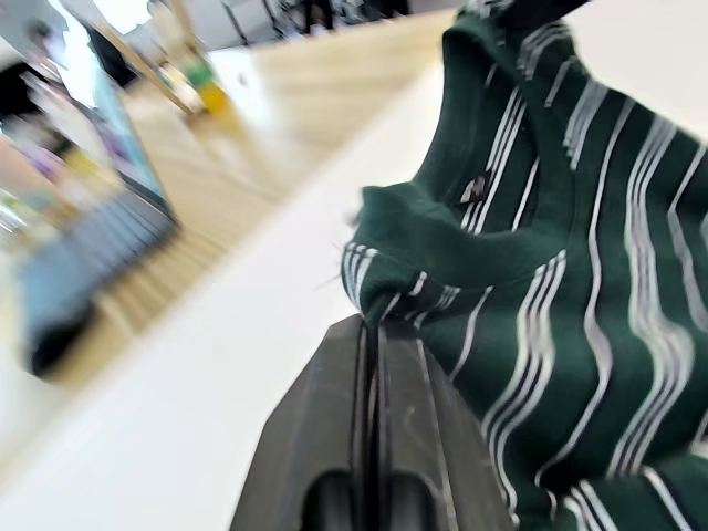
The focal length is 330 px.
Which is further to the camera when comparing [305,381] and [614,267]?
[614,267]

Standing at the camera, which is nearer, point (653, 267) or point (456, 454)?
point (456, 454)

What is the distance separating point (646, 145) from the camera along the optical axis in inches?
7.25

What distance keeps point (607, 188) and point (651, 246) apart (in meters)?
0.038

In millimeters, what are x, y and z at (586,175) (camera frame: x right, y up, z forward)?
(124, 63, 184)

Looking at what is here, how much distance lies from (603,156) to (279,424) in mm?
220

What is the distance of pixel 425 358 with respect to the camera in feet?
0.234

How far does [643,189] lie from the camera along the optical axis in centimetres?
18.1

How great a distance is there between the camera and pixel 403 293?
0.090 m

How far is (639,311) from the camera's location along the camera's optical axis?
0.151 m

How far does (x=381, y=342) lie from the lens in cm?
7.6

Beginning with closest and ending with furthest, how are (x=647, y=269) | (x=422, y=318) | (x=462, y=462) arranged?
(x=462, y=462)
(x=422, y=318)
(x=647, y=269)

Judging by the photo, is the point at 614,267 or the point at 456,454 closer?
the point at 456,454

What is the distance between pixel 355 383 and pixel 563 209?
169 millimetres

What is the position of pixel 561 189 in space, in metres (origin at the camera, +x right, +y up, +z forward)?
(0.109, 0.054, 0.183)

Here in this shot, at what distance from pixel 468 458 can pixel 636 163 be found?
20.7cm

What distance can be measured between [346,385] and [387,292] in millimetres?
31

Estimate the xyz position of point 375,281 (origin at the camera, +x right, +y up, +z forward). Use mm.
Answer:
(4, 2, 87)

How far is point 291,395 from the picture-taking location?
64mm

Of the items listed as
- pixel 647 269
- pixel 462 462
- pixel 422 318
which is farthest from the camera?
pixel 647 269

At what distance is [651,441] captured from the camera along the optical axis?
0.129 m

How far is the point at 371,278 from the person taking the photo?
88 millimetres

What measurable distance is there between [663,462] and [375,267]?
13.6 cm
